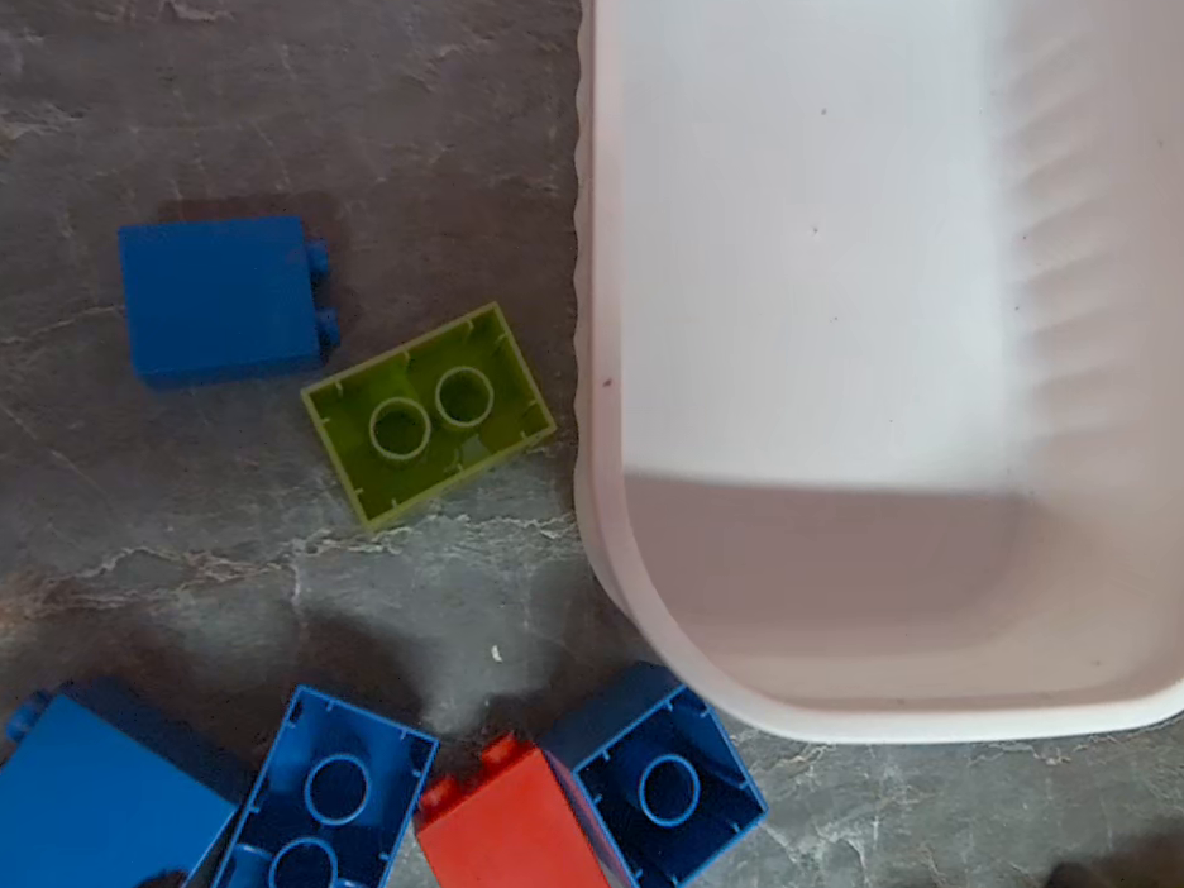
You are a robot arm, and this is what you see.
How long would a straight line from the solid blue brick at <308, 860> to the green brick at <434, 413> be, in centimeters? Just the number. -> 9.2
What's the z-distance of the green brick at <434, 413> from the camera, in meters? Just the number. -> 0.197
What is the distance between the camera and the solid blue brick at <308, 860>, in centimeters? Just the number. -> 17.7
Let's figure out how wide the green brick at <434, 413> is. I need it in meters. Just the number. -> 0.032
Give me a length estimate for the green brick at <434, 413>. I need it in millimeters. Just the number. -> 48
